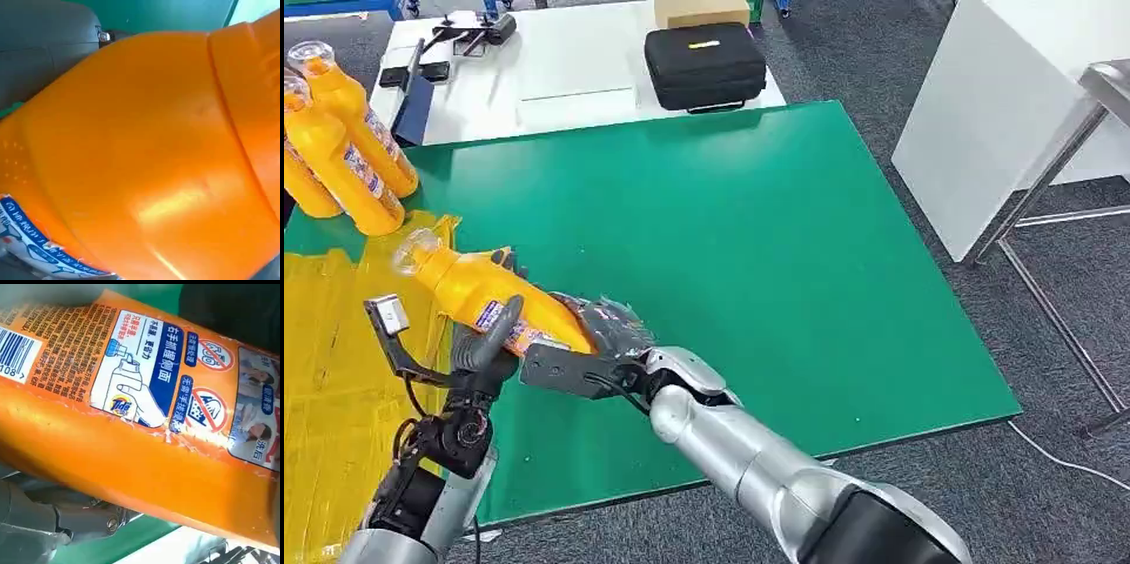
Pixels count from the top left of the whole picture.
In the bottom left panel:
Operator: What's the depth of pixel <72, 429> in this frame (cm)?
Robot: Somewhere near 8.8 centimeters.
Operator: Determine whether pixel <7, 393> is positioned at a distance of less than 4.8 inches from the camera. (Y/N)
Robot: Y
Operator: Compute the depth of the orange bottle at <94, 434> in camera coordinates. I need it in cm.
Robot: The depth is 9.0 centimeters.
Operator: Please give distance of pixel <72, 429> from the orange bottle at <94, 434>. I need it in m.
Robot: I'd say 0.008 meters.
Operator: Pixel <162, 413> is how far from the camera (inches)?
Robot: That's 3.5 inches.
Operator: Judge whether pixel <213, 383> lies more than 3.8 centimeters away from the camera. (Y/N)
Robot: Y
